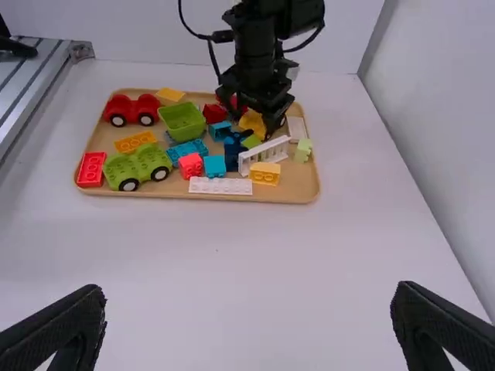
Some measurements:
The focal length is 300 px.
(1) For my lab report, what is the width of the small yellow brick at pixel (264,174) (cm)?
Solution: 4.8 centimeters.
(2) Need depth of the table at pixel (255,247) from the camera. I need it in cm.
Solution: 41.7 centimeters.
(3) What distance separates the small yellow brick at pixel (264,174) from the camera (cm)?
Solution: 47.5 centimeters.
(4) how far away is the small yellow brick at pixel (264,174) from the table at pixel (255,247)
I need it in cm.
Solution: 12.0 centimeters.
